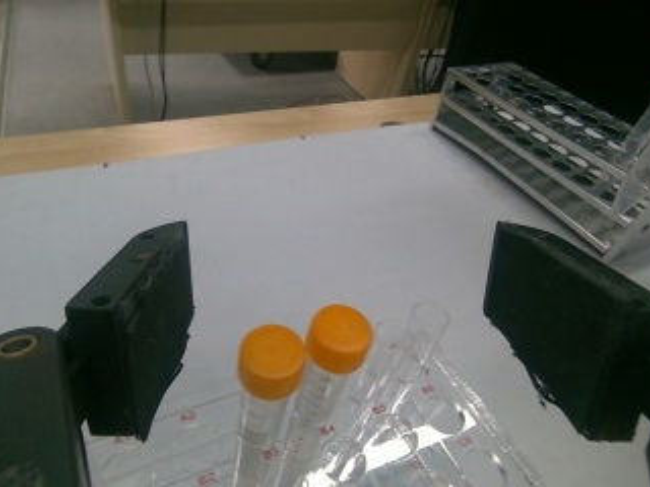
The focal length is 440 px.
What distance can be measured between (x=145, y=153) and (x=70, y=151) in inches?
2.84

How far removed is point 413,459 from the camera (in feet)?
0.79

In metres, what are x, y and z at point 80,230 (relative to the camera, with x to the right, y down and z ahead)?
(-0.184, -0.010, 0.318)

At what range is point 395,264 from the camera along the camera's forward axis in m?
0.35

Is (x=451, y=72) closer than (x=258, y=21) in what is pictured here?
Yes

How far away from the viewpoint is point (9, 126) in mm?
1571

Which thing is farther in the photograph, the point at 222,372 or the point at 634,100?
the point at 634,100

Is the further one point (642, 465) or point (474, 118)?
point (474, 118)

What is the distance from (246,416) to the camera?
14.8 centimetres

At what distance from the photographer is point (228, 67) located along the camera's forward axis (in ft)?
7.42

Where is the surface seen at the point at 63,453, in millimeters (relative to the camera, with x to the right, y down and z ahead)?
(-27, 22, 43)

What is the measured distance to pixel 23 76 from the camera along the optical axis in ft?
6.16

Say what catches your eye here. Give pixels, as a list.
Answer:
- clear plastic rack (403, 435)

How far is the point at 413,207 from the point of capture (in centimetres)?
41.2

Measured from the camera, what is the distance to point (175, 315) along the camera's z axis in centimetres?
8.5

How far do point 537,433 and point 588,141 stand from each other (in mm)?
268

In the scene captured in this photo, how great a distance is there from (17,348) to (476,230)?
38.6 centimetres

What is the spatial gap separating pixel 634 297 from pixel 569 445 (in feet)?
0.78
